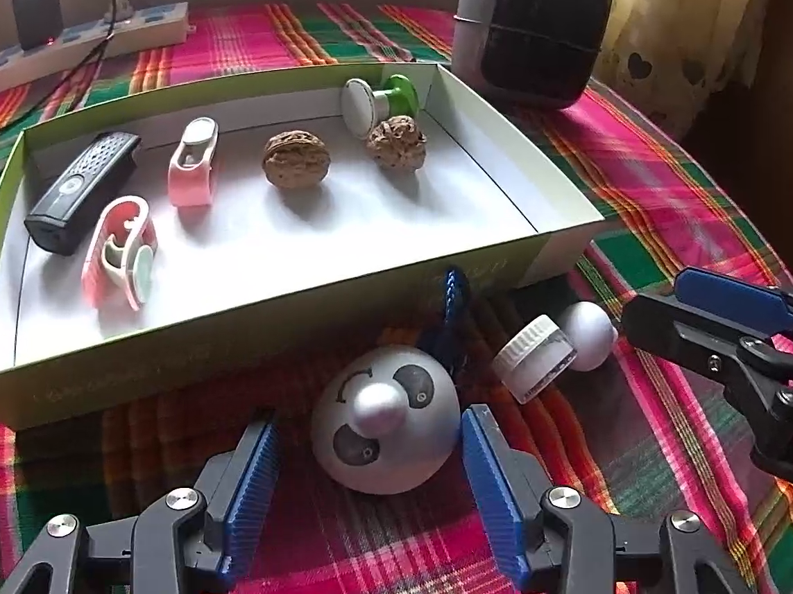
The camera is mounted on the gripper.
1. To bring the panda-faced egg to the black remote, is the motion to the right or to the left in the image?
left
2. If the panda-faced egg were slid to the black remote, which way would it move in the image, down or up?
up
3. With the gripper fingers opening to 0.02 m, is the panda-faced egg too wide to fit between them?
Yes.
